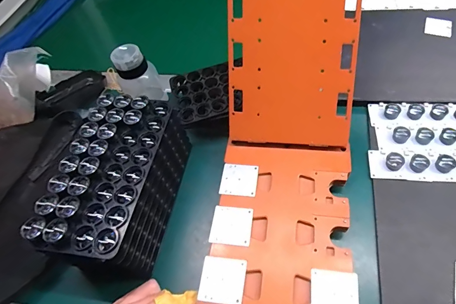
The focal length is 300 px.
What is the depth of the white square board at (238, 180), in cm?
39.9
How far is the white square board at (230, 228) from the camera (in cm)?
36.4
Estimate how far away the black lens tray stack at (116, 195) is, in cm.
37.8
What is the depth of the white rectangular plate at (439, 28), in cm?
56.7
